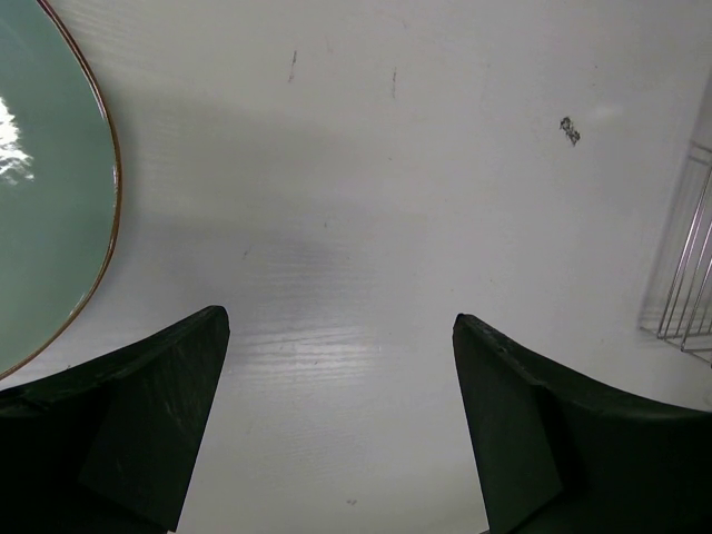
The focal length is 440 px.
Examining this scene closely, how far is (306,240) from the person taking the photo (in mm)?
256

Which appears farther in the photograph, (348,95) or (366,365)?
(366,365)

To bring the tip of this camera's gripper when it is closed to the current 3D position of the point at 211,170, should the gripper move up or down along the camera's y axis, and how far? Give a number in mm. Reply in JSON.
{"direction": "up", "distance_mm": 67}

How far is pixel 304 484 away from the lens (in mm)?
300

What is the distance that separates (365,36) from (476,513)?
0.417 m

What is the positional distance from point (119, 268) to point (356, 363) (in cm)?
15.7

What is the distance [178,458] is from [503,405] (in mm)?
82

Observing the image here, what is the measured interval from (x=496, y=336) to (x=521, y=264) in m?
0.260

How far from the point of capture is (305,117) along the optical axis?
237mm

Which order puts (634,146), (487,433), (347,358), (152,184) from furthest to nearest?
(634,146) → (347,358) → (152,184) → (487,433)

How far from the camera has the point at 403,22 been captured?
253 mm

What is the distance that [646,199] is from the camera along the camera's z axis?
0.430 metres

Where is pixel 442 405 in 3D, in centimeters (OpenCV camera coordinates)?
(6.9, 10.8, 35.1)

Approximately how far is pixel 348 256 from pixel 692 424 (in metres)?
0.233

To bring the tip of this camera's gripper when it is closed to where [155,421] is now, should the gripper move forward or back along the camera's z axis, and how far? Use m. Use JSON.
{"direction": "back", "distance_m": 0.052}

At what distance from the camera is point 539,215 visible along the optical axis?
0.354 metres

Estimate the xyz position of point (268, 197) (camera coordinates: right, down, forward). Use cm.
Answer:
(-4.8, -4.0, 23.8)

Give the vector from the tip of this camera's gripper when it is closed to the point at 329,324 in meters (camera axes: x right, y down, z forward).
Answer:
(-0.011, 0.017, 0.128)

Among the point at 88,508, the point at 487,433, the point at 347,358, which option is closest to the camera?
the point at 88,508

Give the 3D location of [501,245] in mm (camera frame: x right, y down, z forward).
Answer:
(113, -20, 340)

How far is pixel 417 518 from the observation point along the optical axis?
0.372 metres

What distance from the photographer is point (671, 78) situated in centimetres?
40.2

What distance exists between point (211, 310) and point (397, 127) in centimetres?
17.8

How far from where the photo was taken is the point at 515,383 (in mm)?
91

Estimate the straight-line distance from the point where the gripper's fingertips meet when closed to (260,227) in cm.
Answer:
10.9

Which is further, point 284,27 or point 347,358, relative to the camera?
point 347,358

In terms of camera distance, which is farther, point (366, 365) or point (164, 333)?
point (366, 365)
